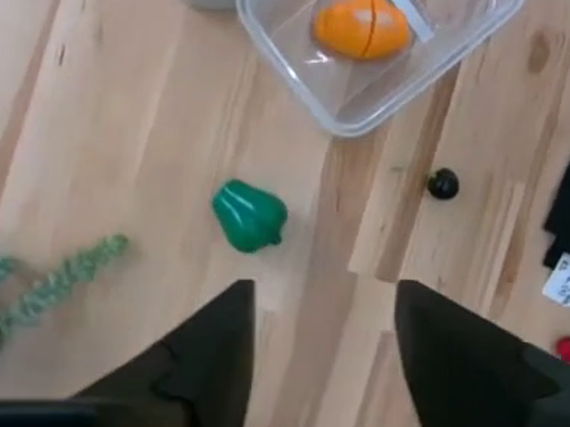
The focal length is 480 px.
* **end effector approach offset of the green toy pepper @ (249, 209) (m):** 0.227
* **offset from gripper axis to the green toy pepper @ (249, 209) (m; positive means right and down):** [-0.040, 0.053]
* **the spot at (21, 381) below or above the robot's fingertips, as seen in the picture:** below
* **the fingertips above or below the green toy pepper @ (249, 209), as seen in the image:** below
